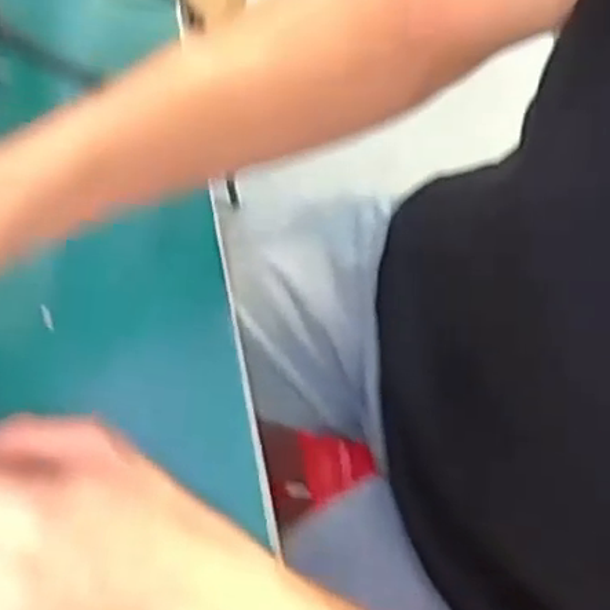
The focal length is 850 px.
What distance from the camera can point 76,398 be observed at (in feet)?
1.46

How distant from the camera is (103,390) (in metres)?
0.45

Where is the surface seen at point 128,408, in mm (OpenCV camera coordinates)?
(-95, 54, 454)

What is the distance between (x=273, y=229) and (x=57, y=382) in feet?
0.77

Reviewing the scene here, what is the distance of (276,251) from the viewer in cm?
61.7

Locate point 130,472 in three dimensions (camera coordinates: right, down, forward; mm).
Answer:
(-75, 71, 367)

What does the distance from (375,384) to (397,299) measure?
6.2cm

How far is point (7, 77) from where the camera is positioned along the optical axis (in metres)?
0.46

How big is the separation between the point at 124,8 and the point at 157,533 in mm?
298

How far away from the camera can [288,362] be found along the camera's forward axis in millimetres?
598

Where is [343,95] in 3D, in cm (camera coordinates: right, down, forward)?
(1.6, -9.0, 35.9)

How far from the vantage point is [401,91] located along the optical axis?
0.37 m

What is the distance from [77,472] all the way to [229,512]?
11.5cm

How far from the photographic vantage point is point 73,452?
369 mm

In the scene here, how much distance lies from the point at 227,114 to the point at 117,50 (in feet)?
0.64

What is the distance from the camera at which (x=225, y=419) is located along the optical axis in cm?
46.7

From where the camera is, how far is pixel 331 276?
23.95 inches

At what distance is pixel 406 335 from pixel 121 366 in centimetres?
18.3

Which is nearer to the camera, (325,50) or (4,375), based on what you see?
(325,50)
